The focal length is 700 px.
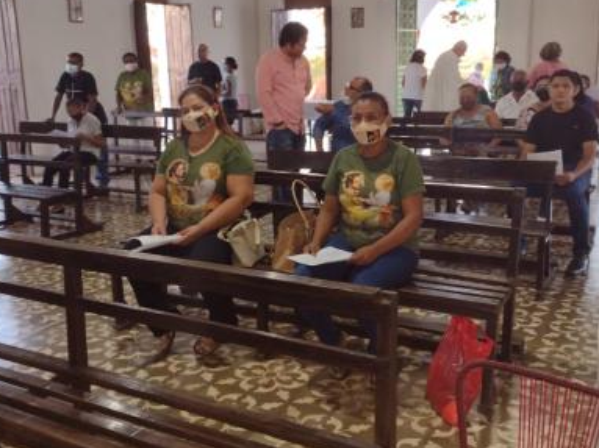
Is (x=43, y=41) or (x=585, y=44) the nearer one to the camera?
(x=43, y=41)

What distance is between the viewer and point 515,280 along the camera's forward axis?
10.3ft

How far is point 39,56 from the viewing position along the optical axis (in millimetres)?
8959

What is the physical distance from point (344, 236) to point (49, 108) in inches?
279

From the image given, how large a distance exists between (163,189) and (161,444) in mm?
1855

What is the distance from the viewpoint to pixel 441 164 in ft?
14.2

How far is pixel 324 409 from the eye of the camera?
114 inches

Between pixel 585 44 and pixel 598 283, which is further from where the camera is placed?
pixel 585 44

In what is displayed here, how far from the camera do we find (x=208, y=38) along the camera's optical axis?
12.1 metres

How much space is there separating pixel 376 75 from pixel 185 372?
1029 centimetres

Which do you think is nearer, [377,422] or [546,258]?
[377,422]

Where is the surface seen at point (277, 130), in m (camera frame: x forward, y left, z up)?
(5.57, 0.18, 0.75)

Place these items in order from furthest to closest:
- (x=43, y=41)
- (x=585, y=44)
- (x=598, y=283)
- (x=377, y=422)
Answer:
1. (x=585, y=44)
2. (x=43, y=41)
3. (x=598, y=283)
4. (x=377, y=422)

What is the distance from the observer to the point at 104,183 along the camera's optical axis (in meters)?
7.58

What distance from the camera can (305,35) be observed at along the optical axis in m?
5.27

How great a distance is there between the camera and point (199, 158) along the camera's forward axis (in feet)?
11.0

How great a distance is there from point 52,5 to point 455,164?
6822 mm

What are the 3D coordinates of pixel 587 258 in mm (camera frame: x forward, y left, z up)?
(4698, -1927, -229)

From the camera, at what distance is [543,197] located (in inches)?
174

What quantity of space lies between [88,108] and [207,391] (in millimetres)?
5612

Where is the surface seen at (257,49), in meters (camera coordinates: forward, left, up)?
(13.46, 0.82, 3.40)

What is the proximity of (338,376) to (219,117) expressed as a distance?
1356 millimetres

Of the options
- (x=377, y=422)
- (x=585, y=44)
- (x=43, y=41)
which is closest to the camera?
(x=377, y=422)
